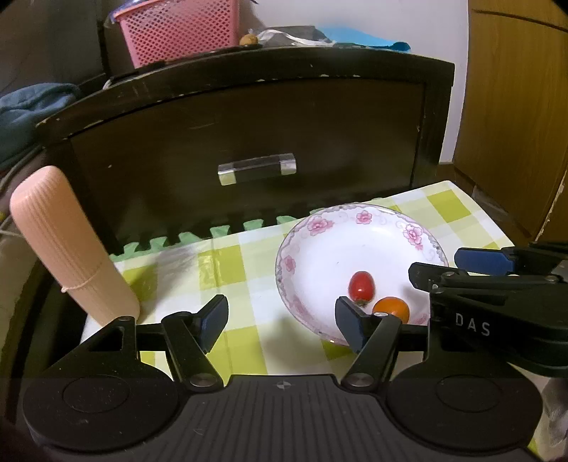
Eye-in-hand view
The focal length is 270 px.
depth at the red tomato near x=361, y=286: 24.5 cm
